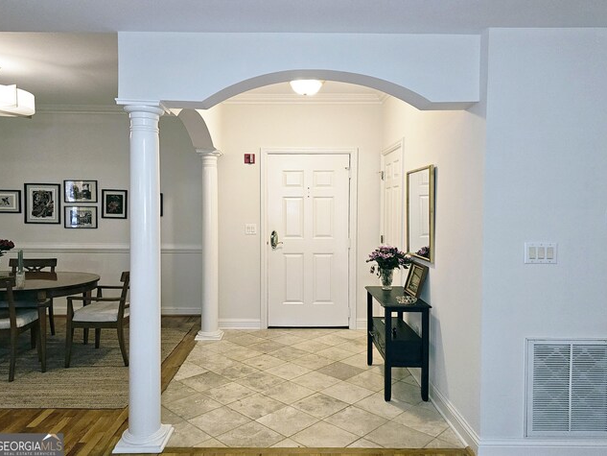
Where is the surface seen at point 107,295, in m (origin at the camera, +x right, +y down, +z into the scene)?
(-2.50, 0.86, 5.48)

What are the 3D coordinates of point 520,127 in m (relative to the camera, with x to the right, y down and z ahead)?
(1.18, -0.55, 2.35)

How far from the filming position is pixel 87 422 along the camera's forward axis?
2.79m

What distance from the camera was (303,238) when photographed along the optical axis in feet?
16.1

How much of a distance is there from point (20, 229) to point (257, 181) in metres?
3.20

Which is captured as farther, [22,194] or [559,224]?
[22,194]

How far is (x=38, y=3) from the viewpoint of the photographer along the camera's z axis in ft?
6.93

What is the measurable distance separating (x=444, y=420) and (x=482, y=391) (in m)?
0.59

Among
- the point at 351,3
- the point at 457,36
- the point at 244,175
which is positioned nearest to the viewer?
the point at 351,3

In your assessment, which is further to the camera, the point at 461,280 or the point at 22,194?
the point at 22,194

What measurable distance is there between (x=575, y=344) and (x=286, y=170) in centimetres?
329

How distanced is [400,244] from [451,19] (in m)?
2.19

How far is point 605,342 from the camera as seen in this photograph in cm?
236

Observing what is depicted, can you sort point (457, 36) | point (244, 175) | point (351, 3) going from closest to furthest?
point (351, 3)
point (457, 36)
point (244, 175)

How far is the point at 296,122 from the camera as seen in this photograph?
4.86 meters

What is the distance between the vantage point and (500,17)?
221 cm

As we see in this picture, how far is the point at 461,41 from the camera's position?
2.44 metres

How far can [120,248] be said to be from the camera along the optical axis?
215 inches

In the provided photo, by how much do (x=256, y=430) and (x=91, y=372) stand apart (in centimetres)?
177

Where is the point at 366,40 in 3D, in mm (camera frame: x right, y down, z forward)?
(360, -1064, 2445)

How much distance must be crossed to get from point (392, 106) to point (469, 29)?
6.63 feet

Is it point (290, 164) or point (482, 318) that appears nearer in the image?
point (482, 318)

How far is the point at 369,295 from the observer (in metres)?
3.80
